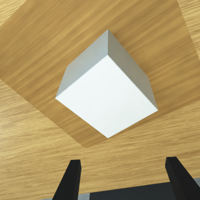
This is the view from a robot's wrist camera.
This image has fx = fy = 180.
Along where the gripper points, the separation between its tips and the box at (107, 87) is 11 cm.
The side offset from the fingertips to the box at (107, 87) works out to 1 cm left.
